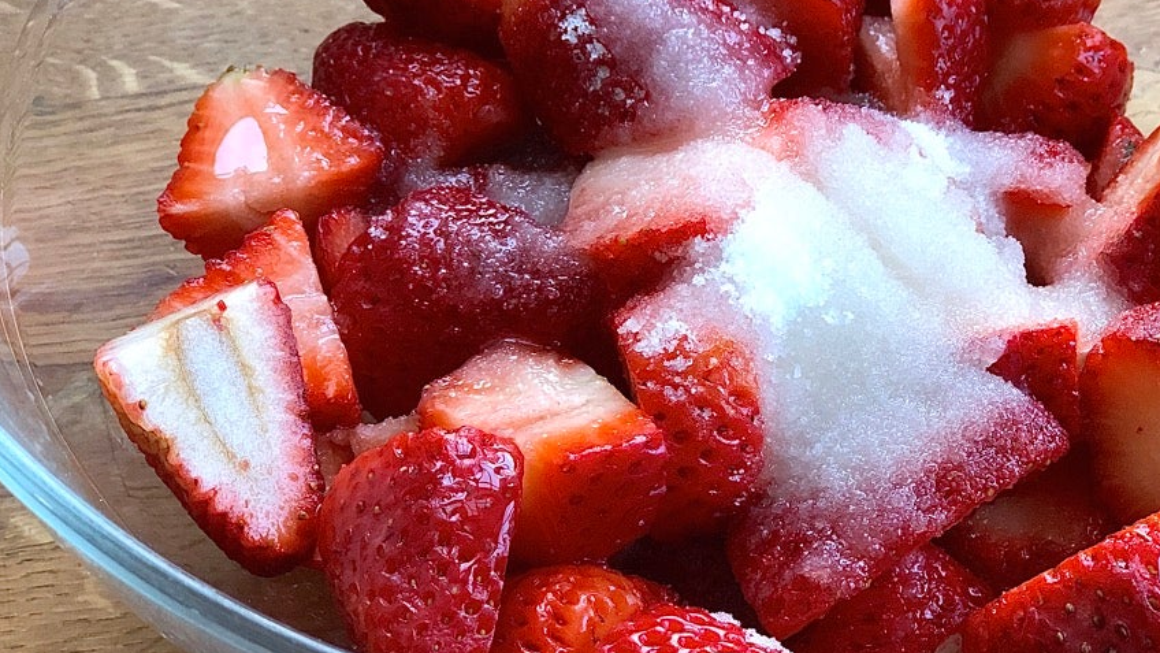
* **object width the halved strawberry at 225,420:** 1 inch.
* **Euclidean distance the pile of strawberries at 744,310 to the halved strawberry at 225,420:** 3 inches.
